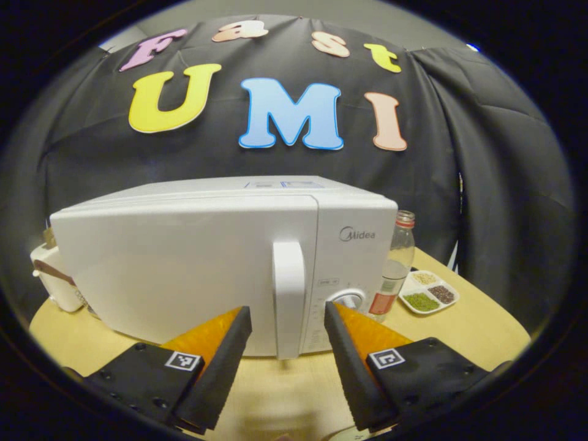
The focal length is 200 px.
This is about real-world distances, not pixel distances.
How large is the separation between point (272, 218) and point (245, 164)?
47.7 cm

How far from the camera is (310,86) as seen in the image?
0.56 m

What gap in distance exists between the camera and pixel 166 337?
0.595 feet

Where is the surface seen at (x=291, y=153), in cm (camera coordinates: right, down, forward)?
(-0.5, -24.5, 59.6)

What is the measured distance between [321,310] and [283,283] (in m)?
0.08

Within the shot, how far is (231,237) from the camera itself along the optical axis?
0.15 meters

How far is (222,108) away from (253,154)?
21.2 cm

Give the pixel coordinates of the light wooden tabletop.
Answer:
(462, 330)

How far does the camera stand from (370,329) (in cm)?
9.4

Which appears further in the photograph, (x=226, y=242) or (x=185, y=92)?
(x=185, y=92)

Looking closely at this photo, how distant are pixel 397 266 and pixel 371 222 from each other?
0.512 feet

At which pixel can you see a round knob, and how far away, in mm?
[347, 300], 174 mm

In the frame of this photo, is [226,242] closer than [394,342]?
No

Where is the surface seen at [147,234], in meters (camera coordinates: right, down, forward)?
(-0.128, 0.013, 0.136)

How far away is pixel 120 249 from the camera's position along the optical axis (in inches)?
5.26

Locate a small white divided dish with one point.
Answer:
(429, 293)

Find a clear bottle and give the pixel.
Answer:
(395, 263)

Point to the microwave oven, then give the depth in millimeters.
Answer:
(223,263), 157 millimeters

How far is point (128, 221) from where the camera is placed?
129mm

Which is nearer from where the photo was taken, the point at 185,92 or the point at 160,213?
the point at 160,213

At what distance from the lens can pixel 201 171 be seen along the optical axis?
1.739 ft

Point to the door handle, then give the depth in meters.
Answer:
(289, 294), 0.135 meters

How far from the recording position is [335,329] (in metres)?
0.10
